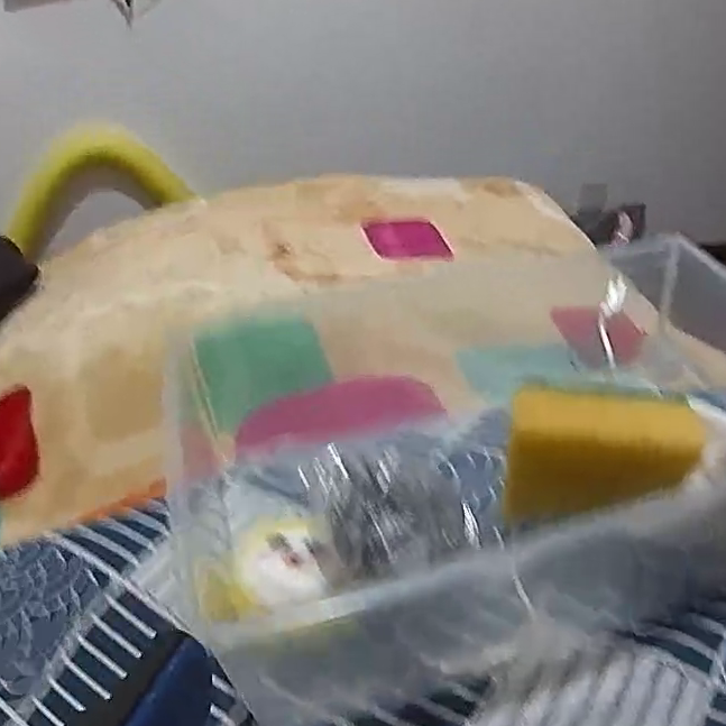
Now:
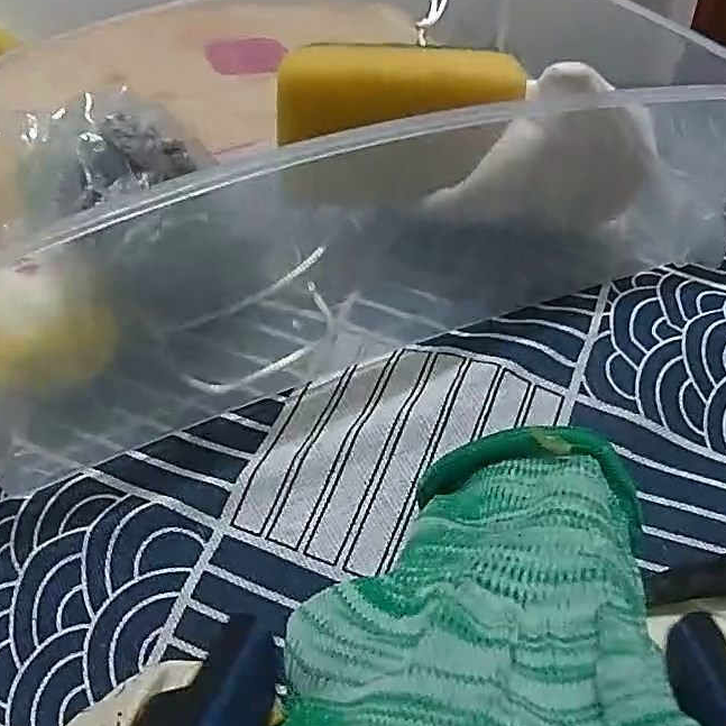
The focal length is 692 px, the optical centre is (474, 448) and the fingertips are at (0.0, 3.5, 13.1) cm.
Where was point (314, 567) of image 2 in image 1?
out of view
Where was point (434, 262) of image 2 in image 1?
[616, 567]
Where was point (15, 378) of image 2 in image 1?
[284, 651]
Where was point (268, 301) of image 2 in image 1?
[483, 588]
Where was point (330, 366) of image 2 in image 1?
[530, 650]
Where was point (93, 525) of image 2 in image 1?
out of view
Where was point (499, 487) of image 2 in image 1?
out of view
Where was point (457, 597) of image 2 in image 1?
out of view
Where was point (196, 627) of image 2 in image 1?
out of view
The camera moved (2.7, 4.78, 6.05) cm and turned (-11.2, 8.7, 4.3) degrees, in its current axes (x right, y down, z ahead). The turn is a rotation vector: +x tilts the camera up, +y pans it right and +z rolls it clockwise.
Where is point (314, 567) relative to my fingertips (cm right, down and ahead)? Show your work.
In image 1: out of view, so can't triangulate
Depth by eye ≈ 16.2 cm
Right of the camera = (x - centre x) * depth / focal length = (314 - 474) * 16.2 / 692 = -3.7 cm
Down from the camera = (y - centre y) * depth / focal length = (567 - 448) * 16.2 / 692 = 2.8 cm
From the fingertips = (right, down, depth) - fingertips = (-3.7, 2.8, 16.2) - (0.0, 3.5, 13.1) = (-3.7, -0.7, 3.1) cm
Is that point where the fingertips would close? no
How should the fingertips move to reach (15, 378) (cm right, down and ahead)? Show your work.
In image 1: (284, 651)
Lens distortion: too large to triangulate
Depth by eye ≈ 12.8 cm
Right of the camera ≈ -10.2 cm
Down from the camera ≈ -1.5 cm
From the fingertips = (right, down, depth) - fingertips = (-10.2, -1.5, 12.8) - (0.0, 3.5, 13.1) = (-10.2, -5.0, -0.3) cm
Is that point where the fingertips would close? no
